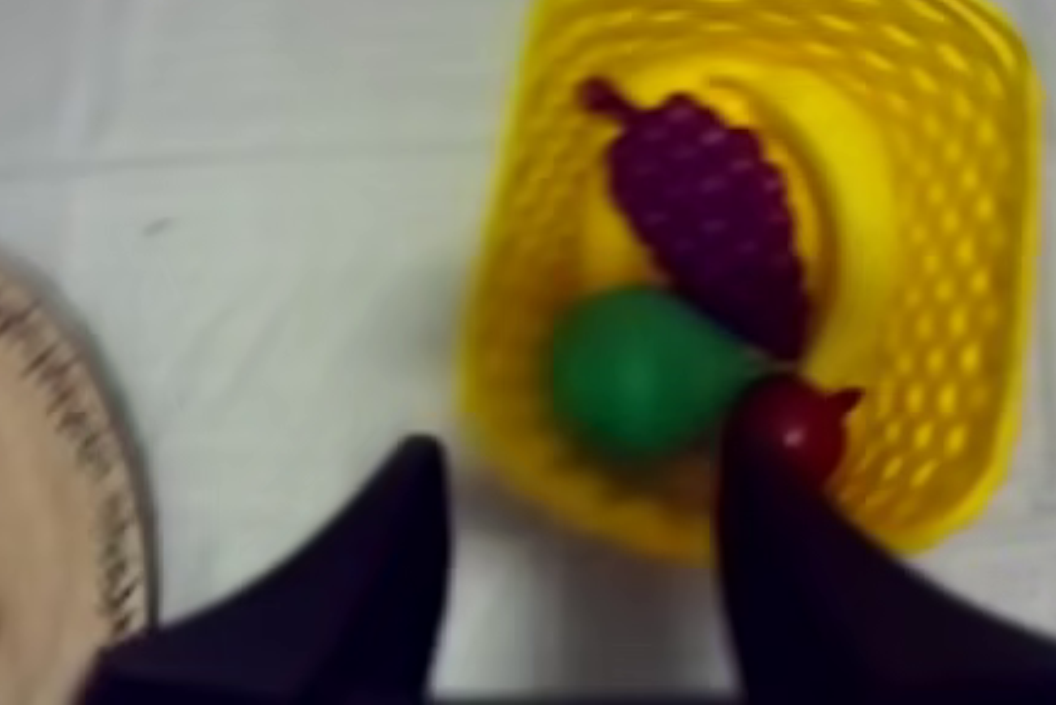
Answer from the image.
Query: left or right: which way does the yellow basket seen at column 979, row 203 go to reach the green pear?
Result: left
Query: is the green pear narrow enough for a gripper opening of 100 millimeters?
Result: yes
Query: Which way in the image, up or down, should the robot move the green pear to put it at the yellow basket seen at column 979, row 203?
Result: up
